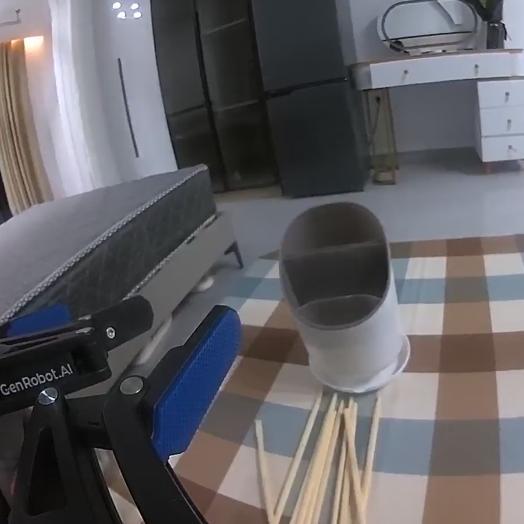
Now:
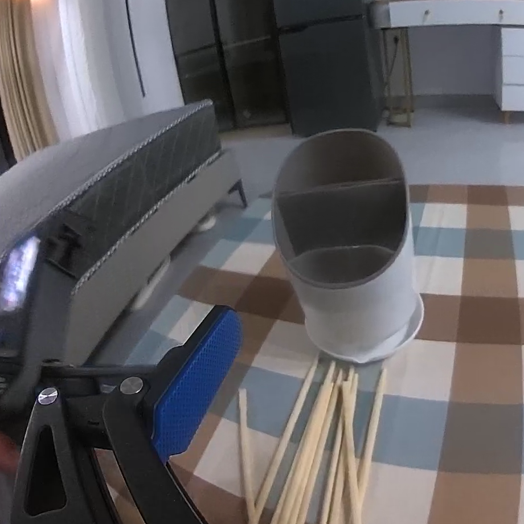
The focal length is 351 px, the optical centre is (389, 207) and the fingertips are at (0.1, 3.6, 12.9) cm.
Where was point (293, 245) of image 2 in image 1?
[297, 297]
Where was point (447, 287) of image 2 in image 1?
[430, 328]
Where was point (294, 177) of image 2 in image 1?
[295, 243]
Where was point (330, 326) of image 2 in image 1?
[331, 362]
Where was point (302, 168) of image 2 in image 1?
[301, 235]
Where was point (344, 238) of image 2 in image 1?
[338, 290]
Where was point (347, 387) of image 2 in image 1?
[348, 413]
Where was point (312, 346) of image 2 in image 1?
[316, 381]
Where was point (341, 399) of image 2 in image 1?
[343, 423]
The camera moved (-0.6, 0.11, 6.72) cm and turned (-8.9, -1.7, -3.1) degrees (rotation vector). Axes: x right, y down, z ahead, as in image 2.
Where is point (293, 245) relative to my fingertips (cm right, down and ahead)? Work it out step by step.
Same point in image 1: (297, 297)
Lens distortion: too large to triangulate
Estimated depth ~ 29.3 cm
Right of the camera ~ -8.3 cm
Down from the camera ~ 3.2 cm
Offset = (right, down, depth) - fingertips = (-8.3, 3.2, 29.3) - (0.1, 3.6, 12.9) = (-8.4, -0.4, 16.4) cm
Is that point where the fingertips would close? no
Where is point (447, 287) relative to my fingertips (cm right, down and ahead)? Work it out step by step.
Same point in image 1: (430, 328)
Lens distortion: too large to triangulate
Estimated depth ~ 37.7 cm
Right of the camera ~ 6.4 cm
Down from the camera ~ 8.8 cm
Offset = (right, down, depth) - fingertips = (6.4, 8.8, 37.7) - (0.1, 3.6, 12.9) = (6.3, 5.2, 24.8) cm
Is that point where the fingertips would close? no
